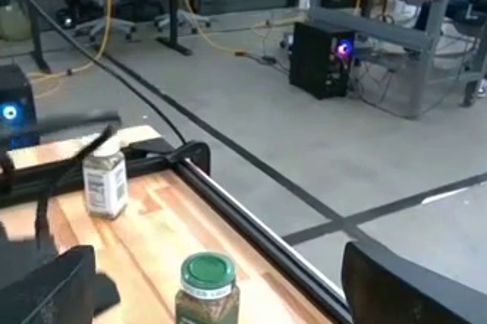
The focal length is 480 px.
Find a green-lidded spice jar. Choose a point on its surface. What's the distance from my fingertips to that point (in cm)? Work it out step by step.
Where the fingertips would meet: pixel (232, 271), depth ~ 10.9 cm
Green-lidded spice jar: pixel (206, 313), depth ~ 37.9 cm
Ahead = object depth - fingertip depth = 37.9 - 10.9 = 27.0 cm
Right of the fingertips ~ 0.6 cm
Down from the fingertips ~ 7.9 cm
Total distance = sqrt(ahead**2 + right**2 + down**2) = sqrt(27.0**2 + 0.6**2 + 7.9**2) = 28.1 cm
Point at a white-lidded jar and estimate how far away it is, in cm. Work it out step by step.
Location: (104, 185)
Edge pixels: (84, 179), (127, 176)
Size in pixels = sqrt((127 - 84)**2 + (179 - 176)**2) = 43 px
Actual size ~ 5.5 cm
Distance from the camera = focal length * actual size / size in pixels = 480 * 5.5 / 43 = 61.4 cm
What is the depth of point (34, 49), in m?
4.382
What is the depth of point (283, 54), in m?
4.510
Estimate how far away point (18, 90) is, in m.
2.311
